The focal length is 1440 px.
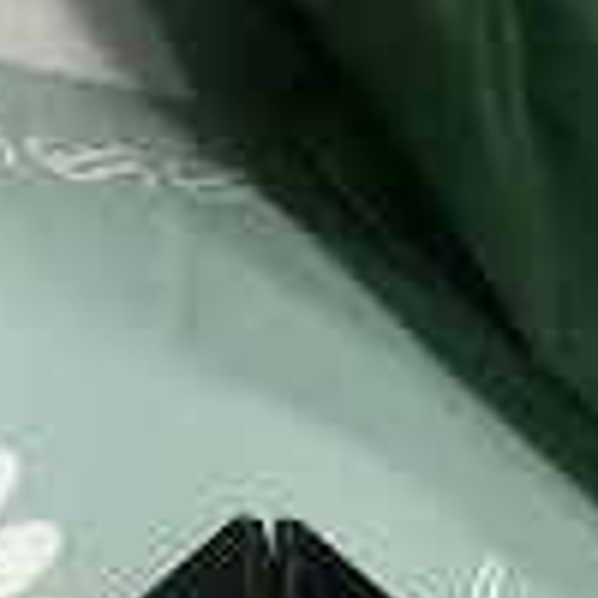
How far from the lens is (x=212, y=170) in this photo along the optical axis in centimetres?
35.0

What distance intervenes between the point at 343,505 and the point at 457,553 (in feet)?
0.14

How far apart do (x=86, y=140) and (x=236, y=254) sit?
0.05m

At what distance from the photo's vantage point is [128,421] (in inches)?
13.15

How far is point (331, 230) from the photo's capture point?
1.208 ft

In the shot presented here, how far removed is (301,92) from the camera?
35.5 centimetres

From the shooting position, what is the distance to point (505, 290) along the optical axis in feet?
1.26

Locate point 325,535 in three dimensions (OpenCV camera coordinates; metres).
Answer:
(0.007, 0.060, 0.365)

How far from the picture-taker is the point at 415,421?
1.254ft

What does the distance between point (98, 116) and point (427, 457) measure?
0.418ft

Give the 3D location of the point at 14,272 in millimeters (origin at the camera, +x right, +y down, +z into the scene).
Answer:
(-63, -6, 320)

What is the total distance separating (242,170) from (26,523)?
10.1 centimetres

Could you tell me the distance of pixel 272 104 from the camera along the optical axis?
35.2 centimetres

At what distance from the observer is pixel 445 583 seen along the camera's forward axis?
0.39 meters

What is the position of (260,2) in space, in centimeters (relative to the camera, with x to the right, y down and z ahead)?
(-0.9, -7.0, 34.3)

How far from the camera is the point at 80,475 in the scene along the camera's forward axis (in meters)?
0.33

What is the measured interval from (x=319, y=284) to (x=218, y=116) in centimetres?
5.0

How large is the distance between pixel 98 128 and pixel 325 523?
0.12 metres
